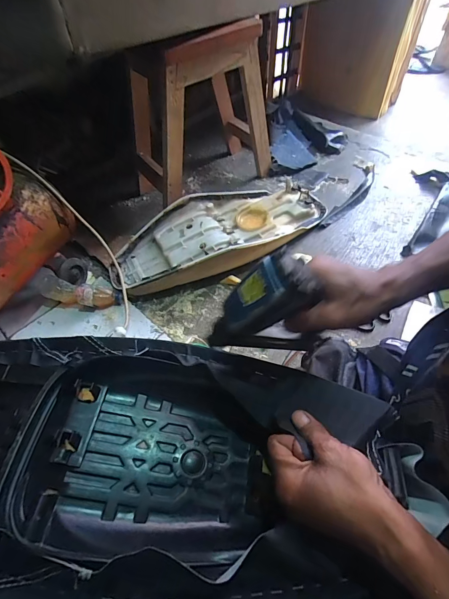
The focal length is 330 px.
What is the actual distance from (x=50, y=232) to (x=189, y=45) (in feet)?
1.824

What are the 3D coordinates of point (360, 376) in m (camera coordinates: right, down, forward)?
(0.177, 0.100, 0.432)

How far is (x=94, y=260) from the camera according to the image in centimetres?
103.0

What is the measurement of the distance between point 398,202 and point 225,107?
670 mm

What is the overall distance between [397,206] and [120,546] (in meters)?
1.146

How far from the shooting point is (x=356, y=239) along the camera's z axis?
1005 millimetres

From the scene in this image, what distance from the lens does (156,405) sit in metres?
0.399

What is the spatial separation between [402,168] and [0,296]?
1302 mm

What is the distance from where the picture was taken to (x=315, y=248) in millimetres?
979

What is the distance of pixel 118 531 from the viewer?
0.314 metres

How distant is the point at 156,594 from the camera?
0.287 metres

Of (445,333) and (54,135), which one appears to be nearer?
(445,333)

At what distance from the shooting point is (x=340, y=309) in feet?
1.058

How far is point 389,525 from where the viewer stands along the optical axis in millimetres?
236

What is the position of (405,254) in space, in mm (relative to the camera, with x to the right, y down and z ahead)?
(517, -130, 949)

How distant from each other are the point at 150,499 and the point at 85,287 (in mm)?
640

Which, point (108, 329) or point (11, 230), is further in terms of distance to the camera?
point (108, 329)

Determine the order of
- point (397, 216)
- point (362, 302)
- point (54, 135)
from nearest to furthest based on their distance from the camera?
point (362, 302) < point (397, 216) < point (54, 135)

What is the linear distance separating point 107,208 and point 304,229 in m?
0.668

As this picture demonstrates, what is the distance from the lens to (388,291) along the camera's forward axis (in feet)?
1.073

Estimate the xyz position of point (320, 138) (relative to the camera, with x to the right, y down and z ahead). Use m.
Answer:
(0.370, -0.619, 1.277)

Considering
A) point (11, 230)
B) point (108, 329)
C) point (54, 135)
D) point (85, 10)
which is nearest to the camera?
point (85, 10)

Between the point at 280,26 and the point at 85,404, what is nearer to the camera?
the point at 85,404
